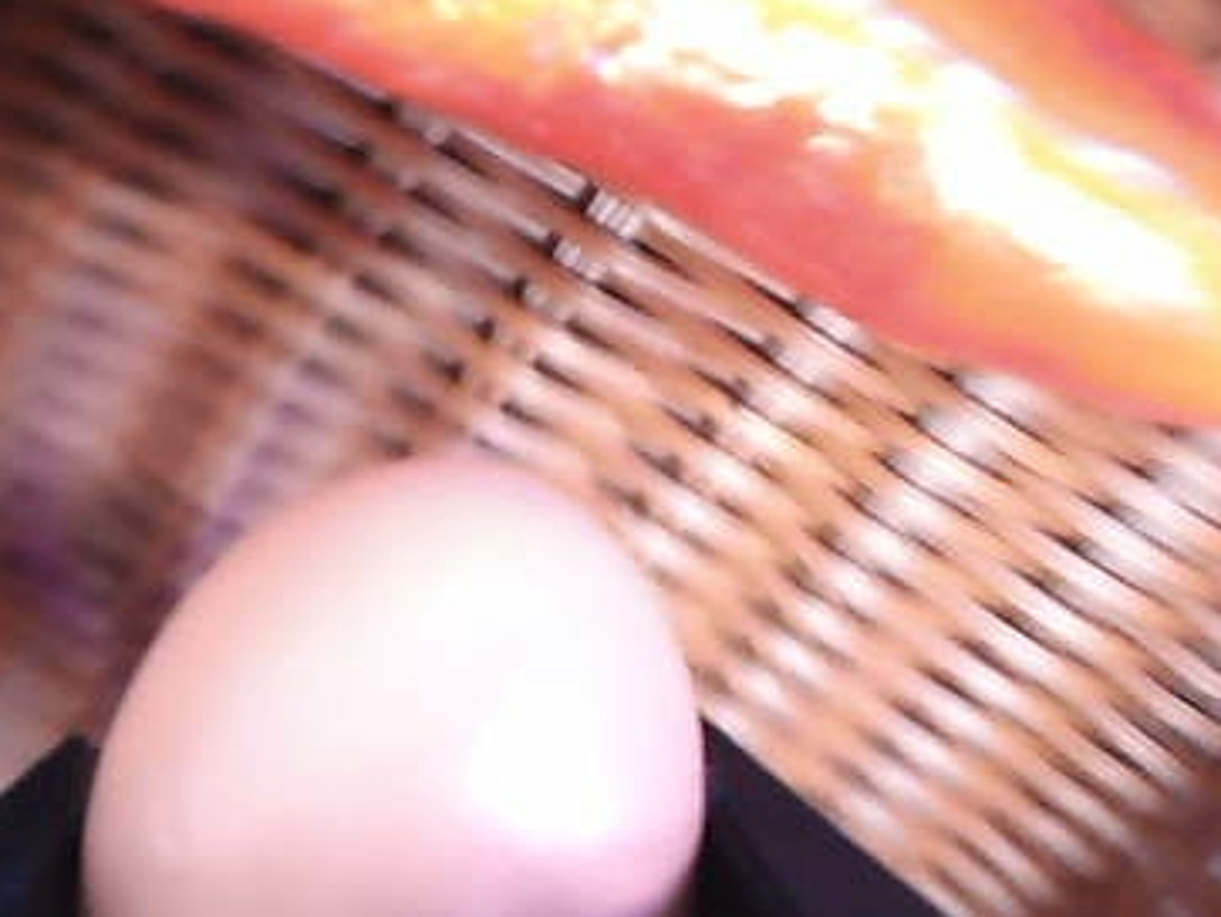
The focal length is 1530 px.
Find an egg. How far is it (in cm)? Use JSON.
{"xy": [399, 804], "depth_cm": 8.3}
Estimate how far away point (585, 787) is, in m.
0.09
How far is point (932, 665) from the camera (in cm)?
16.9
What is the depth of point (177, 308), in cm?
15.3
